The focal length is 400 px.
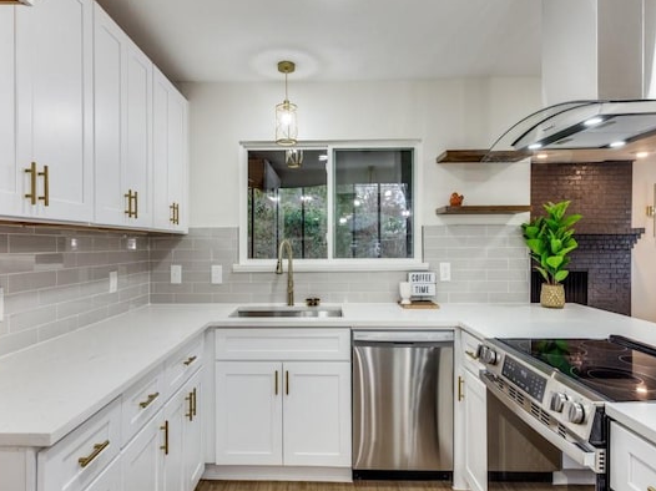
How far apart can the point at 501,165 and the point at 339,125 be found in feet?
3.86

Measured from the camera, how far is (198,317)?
240 centimetres

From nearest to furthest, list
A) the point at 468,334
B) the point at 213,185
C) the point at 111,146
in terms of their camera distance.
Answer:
1. the point at 111,146
2. the point at 468,334
3. the point at 213,185

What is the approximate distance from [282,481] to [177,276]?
1.49 metres

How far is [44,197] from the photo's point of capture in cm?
125

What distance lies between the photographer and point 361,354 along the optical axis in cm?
231

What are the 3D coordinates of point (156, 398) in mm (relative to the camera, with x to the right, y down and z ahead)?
(-670, 594, 1560)

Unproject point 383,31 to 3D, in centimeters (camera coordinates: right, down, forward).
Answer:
(30, -116, 217)

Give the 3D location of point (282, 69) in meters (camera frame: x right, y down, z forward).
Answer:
(-0.30, -1.16, 2.59)

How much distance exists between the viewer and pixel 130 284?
2.56 metres

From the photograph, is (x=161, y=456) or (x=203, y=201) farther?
(x=203, y=201)

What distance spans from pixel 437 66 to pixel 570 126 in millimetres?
1312

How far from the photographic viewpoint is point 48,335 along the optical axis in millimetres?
1744

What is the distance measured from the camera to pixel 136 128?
1.96m

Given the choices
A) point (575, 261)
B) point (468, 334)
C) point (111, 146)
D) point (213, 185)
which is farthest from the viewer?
point (575, 261)

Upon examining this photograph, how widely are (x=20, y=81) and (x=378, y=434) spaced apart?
2.29 meters

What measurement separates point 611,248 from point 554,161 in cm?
149

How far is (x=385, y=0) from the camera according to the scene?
1.89m

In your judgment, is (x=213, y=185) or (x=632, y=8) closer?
(x=632, y=8)

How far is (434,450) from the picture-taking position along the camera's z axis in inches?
91.8

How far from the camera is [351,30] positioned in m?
2.14

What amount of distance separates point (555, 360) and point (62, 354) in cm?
188

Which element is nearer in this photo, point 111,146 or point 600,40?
point 600,40
